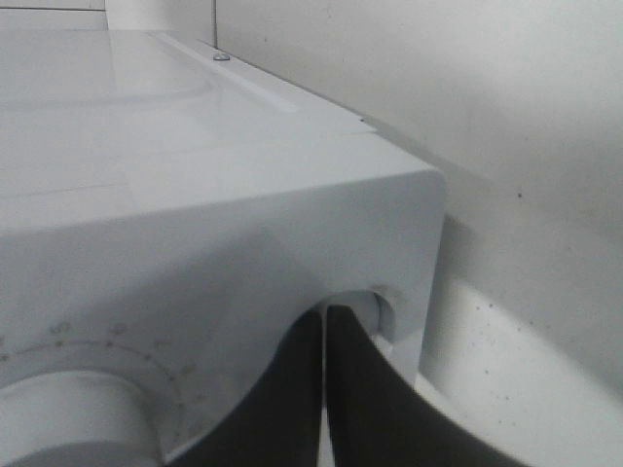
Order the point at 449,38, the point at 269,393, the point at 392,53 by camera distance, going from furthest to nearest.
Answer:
the point at 392,53 → the point at 449,38 → the point at 269,393

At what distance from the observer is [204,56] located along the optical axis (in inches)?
9.89

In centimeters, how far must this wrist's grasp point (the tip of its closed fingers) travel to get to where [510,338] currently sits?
5.1

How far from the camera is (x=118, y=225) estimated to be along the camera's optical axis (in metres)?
0.082

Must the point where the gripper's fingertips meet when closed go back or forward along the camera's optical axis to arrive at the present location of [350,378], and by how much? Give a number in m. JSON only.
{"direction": "back", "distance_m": 0.038}

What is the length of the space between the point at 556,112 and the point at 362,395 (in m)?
0.076

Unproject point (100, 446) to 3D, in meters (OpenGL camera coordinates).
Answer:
(-0.034, -0.037, -0.080)

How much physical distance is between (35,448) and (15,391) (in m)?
0.011

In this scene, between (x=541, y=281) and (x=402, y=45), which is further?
(x=402, y=45)

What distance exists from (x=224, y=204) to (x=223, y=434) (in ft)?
0.137

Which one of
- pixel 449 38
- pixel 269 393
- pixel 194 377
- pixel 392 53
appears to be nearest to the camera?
pixel 269 393

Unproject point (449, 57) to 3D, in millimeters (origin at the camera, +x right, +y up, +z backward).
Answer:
(38, 44, -138)

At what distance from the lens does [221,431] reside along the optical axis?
0.066m

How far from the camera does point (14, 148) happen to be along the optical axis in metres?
0.105

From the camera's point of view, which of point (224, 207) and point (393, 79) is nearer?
point (224, 207)

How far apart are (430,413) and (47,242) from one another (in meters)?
0.065

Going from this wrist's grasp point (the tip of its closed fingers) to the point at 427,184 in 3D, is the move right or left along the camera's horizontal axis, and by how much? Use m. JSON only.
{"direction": "right", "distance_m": 0.027}

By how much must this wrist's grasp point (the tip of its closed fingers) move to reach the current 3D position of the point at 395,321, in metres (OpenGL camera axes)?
(0.021, 0.005, -0.001)

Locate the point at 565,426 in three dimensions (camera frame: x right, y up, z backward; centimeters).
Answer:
(5.8, -4.8, -11.3)

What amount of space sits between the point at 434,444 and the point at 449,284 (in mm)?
84

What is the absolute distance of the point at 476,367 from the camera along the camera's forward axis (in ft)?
0.448

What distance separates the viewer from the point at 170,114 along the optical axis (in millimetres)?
142

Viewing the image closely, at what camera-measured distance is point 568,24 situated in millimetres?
105

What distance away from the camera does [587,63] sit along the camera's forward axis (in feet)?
0.334

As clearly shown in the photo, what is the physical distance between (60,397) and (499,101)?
0.373 ft

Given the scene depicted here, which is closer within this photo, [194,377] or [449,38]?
[194,377]

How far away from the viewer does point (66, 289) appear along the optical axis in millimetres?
81
